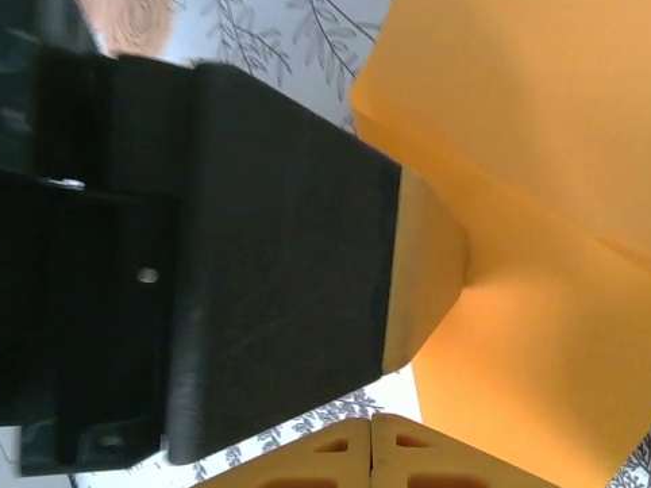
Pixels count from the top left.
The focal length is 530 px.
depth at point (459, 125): 12.1 centimeters
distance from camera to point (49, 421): 8.0 centimeters
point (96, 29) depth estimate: 22.0 centimeters
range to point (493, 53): 11.5 centimeters
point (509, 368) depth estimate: 11.5 centimeters
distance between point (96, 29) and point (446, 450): 21.5 centimeters
